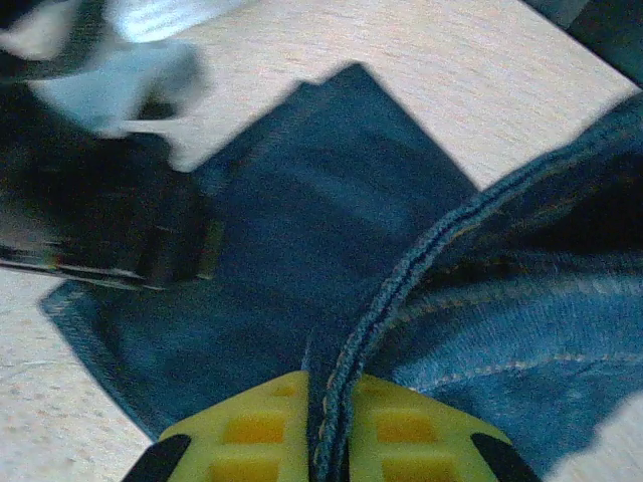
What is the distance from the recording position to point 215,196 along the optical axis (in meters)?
0.274

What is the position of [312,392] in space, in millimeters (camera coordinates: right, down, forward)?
(-2, 29, 78)

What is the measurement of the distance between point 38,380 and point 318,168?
8.71 inches

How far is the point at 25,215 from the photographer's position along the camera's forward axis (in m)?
0.138

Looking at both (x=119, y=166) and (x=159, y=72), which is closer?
(x=119, y=166)

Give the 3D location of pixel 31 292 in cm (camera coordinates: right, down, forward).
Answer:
(-18.3, 3.0, 24.4)

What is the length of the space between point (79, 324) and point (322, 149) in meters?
0.199

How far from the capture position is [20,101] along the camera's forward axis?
0.129 meters

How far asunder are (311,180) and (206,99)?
0.360ft

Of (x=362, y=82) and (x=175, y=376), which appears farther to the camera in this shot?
(x=362, y=82)

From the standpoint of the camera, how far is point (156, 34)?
1.010 ft

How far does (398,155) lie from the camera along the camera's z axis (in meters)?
0.301

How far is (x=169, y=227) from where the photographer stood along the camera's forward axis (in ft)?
0.592

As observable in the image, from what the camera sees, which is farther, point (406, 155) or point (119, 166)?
point (406, 155)

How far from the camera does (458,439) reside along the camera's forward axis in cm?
6.1

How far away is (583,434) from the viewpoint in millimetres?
241

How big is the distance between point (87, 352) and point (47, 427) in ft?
0.142

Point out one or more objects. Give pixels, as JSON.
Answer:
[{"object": "stitched hem", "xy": [402, 291]}]
